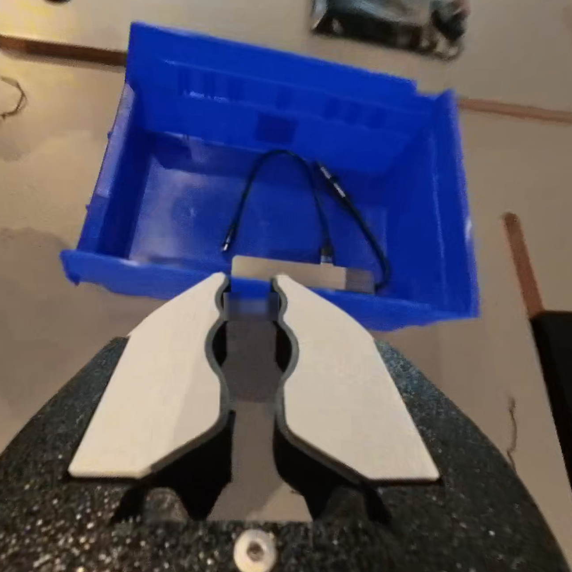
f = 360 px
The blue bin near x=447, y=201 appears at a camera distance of thirty-one centimetres.
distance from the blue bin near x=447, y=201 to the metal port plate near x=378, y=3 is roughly thirty-five centimetres
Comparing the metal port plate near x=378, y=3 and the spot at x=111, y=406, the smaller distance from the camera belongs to the spot at x=111, y=406.
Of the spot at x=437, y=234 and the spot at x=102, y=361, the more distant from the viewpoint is the spot at x=437, y=234.
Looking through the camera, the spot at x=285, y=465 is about seven centimetres away.
